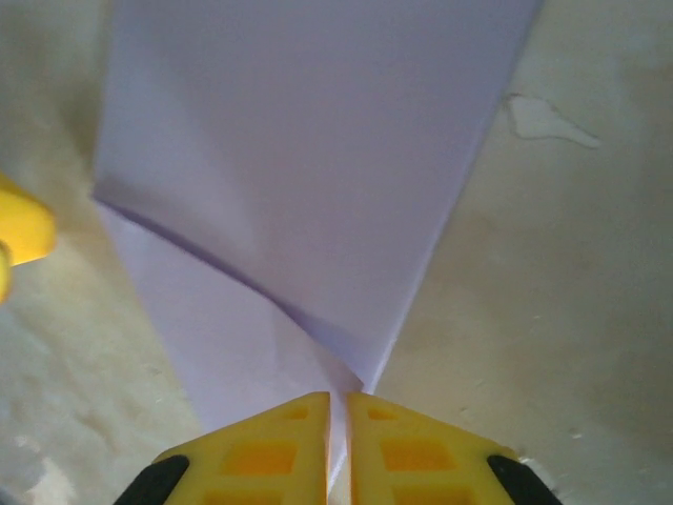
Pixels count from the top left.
How far is the spot at pixel x=412, y=120 from where the picture was taken? Give it in inches.
It's roughly 3.2in from the lens.
How far is the spot at pixel x=277, y=248 from the spot at pixel x=493, y=419? Give it in inches.
Around 2.5in.
What is the depth value of the spot at pixel x=277, y=248? Give it in inches.
About 4.0in from the camera.
Tell which is farther away: the spot at pixel x=228, y=192 or the spot at pixel x=51, y=160.
The spot at pixel x=51, y=160 is more distant.
Find the distance between the spot at pixel x=51, y=160 and the spot at pixel x=548, y=62. Give it in inches.
Approximately 5.7in.
From this vantage point, how far off is the spot at pixel x=376, y=97? Give it in inches.
3.2in.
Need the farther of the spot at pixel x=548, y=62 and the spot at pixel x=493, y=419 from the camera.
It's the spot at pixel x=493, y=419.
